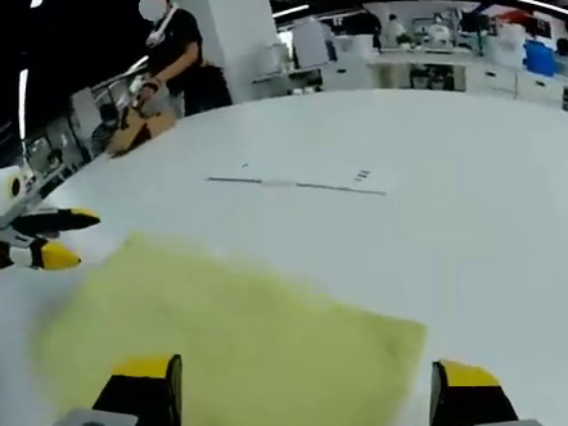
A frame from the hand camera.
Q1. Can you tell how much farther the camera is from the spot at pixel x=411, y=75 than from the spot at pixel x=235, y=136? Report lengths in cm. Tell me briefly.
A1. I'd say 308.2 cm.

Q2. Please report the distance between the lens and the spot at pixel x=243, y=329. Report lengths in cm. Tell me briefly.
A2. Close to 18.1 cm.

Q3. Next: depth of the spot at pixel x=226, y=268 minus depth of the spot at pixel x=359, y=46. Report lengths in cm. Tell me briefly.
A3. -163.2 cm.

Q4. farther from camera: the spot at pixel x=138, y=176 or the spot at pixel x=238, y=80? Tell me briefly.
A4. The farther one is the spot at pixel x=238, y=80.

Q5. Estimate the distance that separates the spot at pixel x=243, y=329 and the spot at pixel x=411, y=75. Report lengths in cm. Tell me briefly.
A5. Straight line: 476.2 cm.

